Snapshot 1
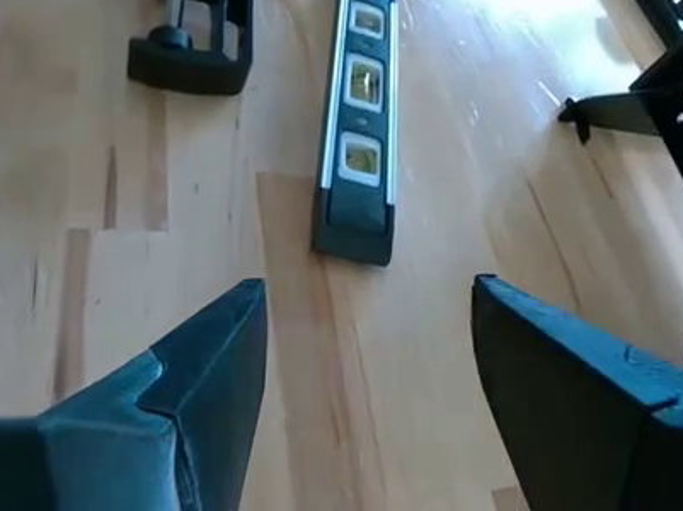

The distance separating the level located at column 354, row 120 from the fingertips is 20.7 centimetres.
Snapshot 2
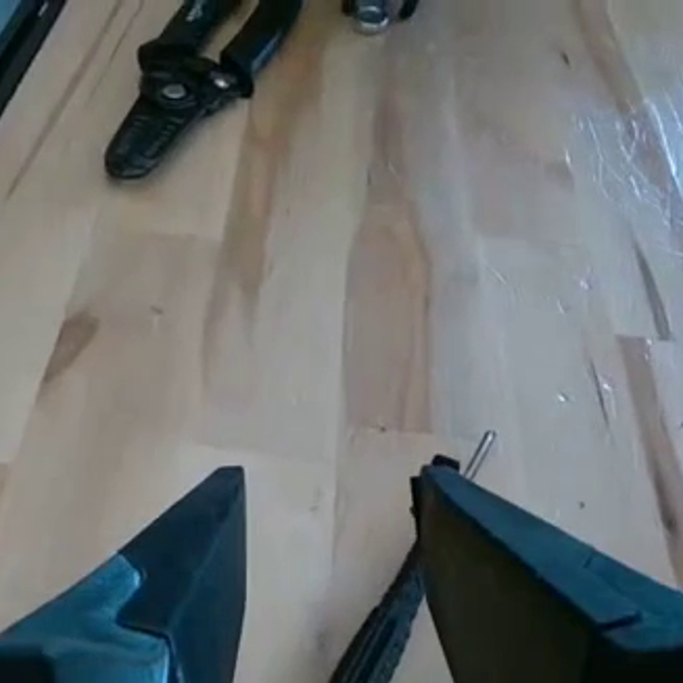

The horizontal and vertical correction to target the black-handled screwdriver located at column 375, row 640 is 1.3 centimetres right and 5.5 centimetres down.
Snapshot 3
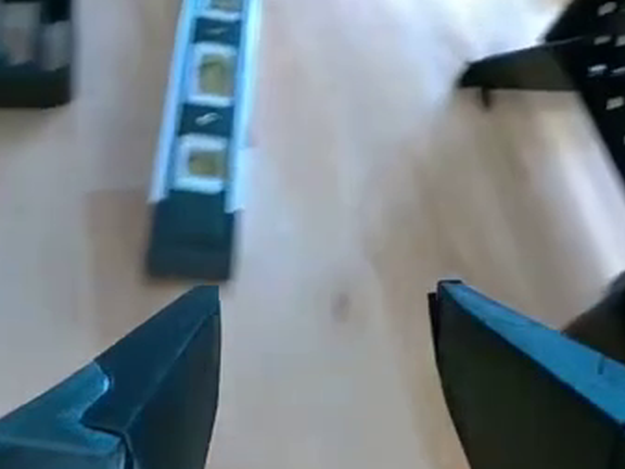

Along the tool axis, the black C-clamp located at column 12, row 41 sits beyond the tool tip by 20.9 centimetres.
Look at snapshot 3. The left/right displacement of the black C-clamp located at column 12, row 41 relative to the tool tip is 14.1 centimetres left.
